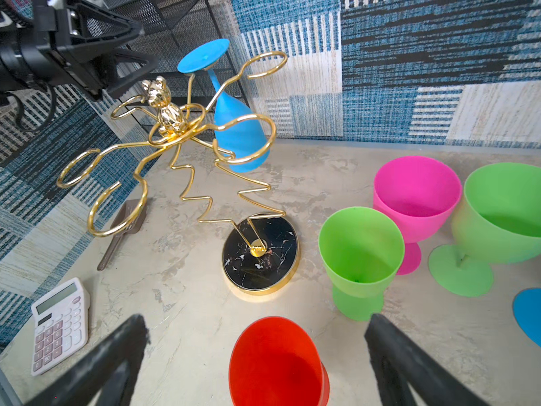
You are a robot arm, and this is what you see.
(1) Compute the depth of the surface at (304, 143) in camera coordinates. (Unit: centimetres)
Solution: 61.2 cm
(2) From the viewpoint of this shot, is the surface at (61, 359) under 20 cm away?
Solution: No
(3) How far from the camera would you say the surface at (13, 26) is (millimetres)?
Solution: 251 mm
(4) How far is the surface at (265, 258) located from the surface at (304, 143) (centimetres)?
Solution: 32.3 cm
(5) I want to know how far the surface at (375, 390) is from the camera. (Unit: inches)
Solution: 12.0 in
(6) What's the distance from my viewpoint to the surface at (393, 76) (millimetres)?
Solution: 459 mm
